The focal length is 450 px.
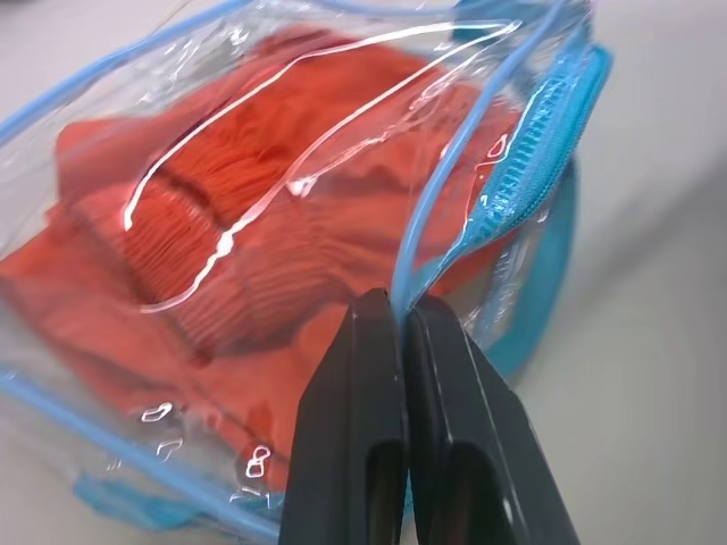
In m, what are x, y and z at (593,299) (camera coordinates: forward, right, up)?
(0.161, 0.083, -0.009)

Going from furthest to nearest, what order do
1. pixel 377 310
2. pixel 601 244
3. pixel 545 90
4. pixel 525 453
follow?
pixel 601 244
pixel 545 90
pixel 377 310
pixel 525 453

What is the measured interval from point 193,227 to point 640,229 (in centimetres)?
17.5

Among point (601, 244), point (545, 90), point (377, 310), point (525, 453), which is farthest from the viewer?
point (601, 244)

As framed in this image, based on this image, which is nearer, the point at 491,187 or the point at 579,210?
the point at 491,187

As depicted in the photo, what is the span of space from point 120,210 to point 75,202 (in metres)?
0.024

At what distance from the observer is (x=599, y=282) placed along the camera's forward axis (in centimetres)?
16.5

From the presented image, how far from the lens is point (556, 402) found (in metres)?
0.142

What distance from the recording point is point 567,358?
149 mm

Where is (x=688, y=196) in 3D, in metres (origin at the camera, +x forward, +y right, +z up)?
(0.188, 0.139, 0.033)

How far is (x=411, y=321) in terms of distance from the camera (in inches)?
3.08

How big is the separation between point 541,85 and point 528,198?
41 millimetres

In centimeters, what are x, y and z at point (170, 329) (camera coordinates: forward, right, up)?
(15.3, -6.6, -1.9)

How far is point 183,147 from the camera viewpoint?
17.8 centimetres

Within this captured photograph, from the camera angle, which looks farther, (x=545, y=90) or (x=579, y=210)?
(x=579, y=210)

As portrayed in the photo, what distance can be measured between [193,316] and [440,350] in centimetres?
10.8

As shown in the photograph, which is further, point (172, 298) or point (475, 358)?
point (172, 298)

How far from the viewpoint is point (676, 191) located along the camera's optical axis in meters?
0.190

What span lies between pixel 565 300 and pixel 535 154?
0.069 metres

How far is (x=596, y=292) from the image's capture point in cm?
16.2

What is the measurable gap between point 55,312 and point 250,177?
0.287 ft

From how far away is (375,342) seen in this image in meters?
0.072

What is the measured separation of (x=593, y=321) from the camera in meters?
0.156
